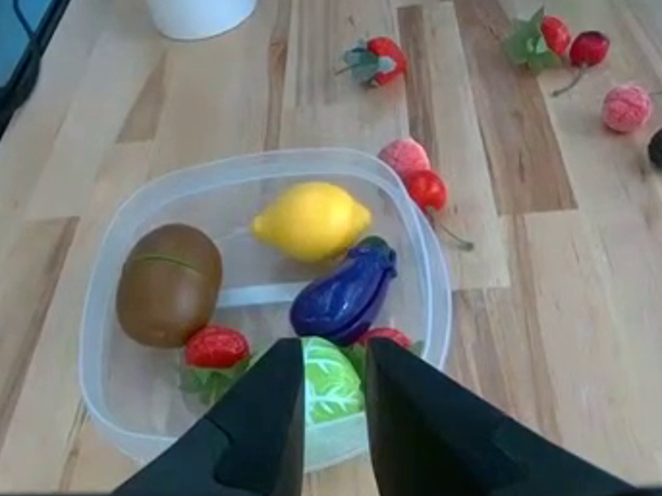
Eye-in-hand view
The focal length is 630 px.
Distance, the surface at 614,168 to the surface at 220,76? 287 millimetres
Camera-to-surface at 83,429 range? 310 millimetres
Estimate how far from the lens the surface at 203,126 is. 453 millimetres
